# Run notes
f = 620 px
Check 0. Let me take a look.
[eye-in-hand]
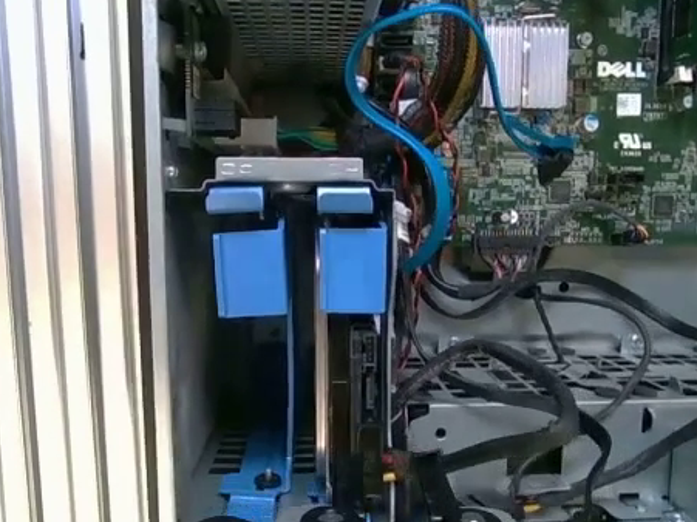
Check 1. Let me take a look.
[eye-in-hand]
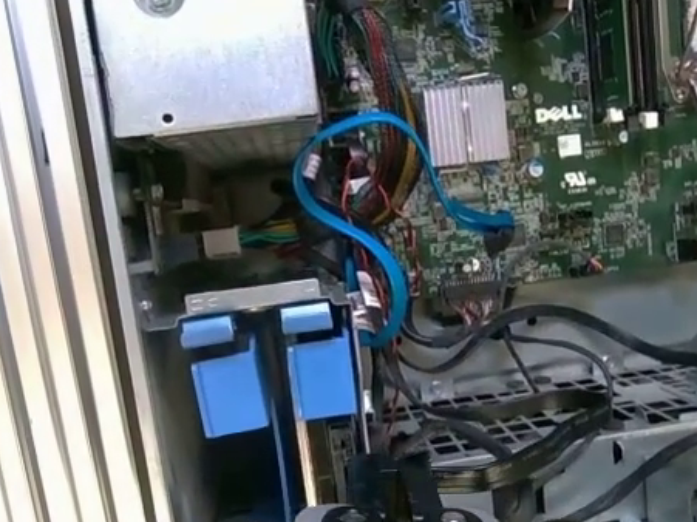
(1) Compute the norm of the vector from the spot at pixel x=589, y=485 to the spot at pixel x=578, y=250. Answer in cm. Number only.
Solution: 13.0
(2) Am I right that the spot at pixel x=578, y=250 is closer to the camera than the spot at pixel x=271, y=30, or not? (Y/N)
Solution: N
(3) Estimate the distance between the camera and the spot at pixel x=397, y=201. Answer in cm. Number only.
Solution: 28.7
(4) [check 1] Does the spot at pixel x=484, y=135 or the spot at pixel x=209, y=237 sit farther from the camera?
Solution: spot at pixel x=484, y=135
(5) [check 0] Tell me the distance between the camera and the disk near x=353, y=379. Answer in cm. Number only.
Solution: 19.8
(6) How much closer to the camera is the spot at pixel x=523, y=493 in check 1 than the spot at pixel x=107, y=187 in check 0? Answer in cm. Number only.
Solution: 6.2
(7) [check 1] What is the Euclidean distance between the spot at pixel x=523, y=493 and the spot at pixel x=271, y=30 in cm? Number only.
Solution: 22.0
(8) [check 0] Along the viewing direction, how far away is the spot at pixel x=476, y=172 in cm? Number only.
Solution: 33.0
